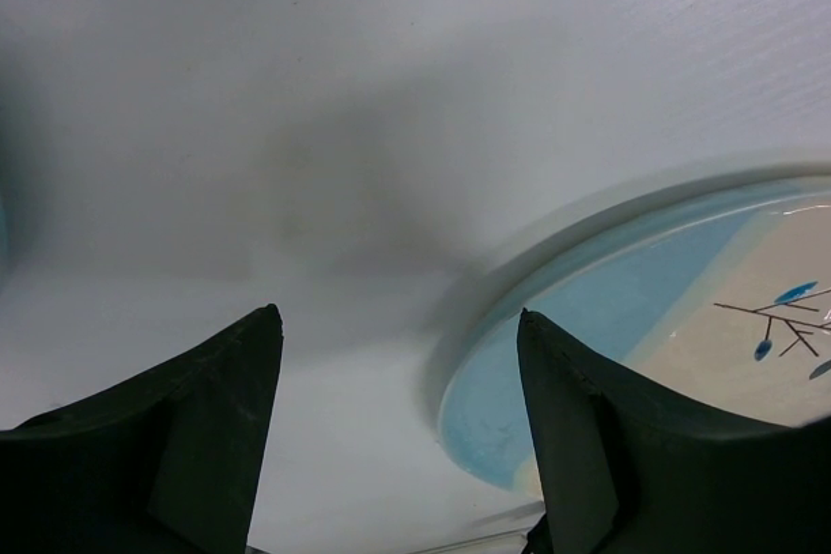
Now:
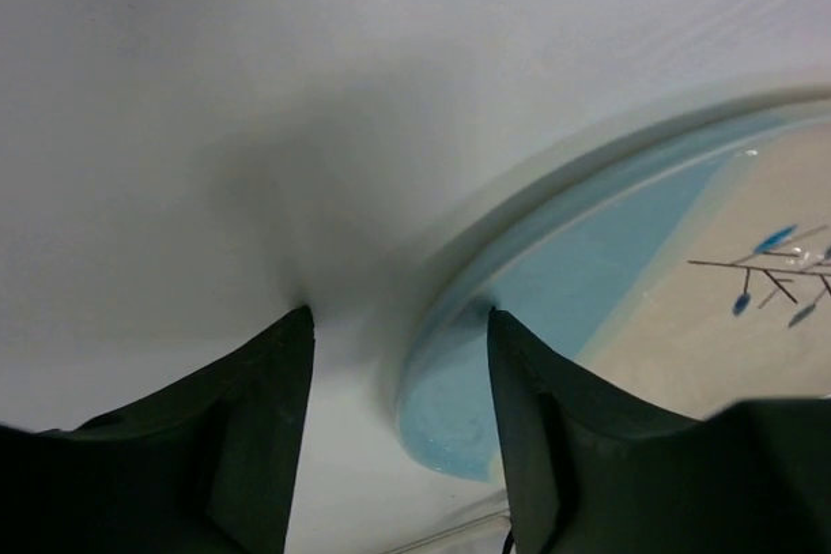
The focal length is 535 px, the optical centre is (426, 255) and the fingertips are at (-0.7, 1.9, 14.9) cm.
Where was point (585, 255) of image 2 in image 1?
[621, 286]
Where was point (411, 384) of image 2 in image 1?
[454, 388]
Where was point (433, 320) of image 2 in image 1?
[480, 333]
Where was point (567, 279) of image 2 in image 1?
[603, 306]
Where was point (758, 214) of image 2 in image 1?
[781, 267]
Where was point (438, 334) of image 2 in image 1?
[484, 346]
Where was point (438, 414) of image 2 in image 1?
[474, 419]
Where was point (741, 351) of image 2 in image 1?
[762, 397]
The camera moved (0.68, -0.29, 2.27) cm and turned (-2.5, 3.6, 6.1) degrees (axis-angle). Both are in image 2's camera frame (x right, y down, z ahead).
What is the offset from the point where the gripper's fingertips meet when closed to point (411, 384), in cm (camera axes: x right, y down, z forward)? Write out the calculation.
Same point in image 1: (454, 388)
Lens distortion: small
Corrected for the turn = (454, 388) rotated by (2.5, -3.6, -6.1) degrees = (433, 361)
Disparity in y = 361 - 384 = -23 px
Pixels from centre = 361 - 255 = 106 px
Depth = (focal length × move down - pixels from centre × move ahead) / disparity = (535 × (-0.29) - 106 × 2.27) / (-23) = (-155.15 - 240.62) / (-23) = -395.77 / (-23) = 17.2 cm
Right of the camera = (x - centre x) × depth / focal length = (411 - 426) × 17.2 / 535 = -0.5 cm
Down from the camera = (y - centre y) × depth / focal length = (384 - 255) × 17.2 / 535 = 4.1 cm
Offset = (right, down, depth) - fingertips = (-0.5, 4.1, 17.2) - (-0.7, 1.9, 14.9) = (0.2, 2.2, 2.3) cm
Between the fingers? no
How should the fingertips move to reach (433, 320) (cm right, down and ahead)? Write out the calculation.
Same point in image 1: (480, 333)
Lens distortion: small
Corrected for the turn = (480, 333) rotated by (2.5, -3.6, -6.1) degrees = (453, 305)
Disparity in x = 453 - 433 = 20 px
Pixels from centre = 453 - 426 = 27 px
Depth = (focal length × move right - pixels from centre × move ahead) / disparity = (535 × 0.68 - 27 × 2.27) / 20 = (363.8 - 61.29) / 20 = 302.51 / 20 = 15.1 cm
Right of the camera = (x - centre x) × depth / focal length = (433 - 426) × 15.1 / 535 = 0.2 cm
Down from the camera = (y - centre y) × depth / focal length = (320 - 255) × 15.1 / 535 = 1.8 cm
Offset = (right, down, depth) - fingertips = (0.2, 1.8, 15.1) - (-0.7, 1.9, 14.9) = (0.9, -0.1, 0.2) cm
Between the fingers? yes
